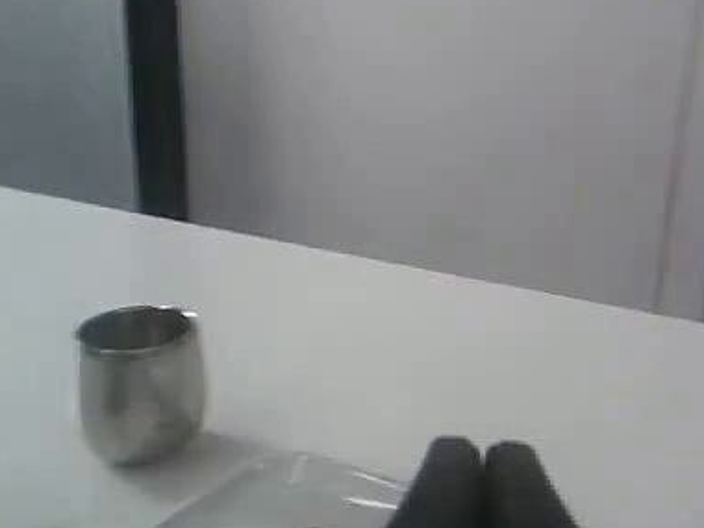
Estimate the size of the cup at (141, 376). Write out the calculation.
Physical span ≈ 9.5 cm
Edge pixels: (138, 306), (145, 461)
Apparent span = √((145 − 138)² + (461 − 306)²) = 155 px
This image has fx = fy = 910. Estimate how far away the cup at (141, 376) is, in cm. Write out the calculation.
Depth = focal length × physical span ÷ apparent span = 910 × 9.5 ÷ 155 = 55.8 cm
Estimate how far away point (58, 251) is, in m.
0.973
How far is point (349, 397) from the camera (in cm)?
63.2
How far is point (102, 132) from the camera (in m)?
1.405
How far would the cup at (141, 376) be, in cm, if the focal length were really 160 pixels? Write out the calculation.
Depth = focal length × physical span ÷ apparent span = 160 × 9.5 ÷ 155 = 9.8 cm
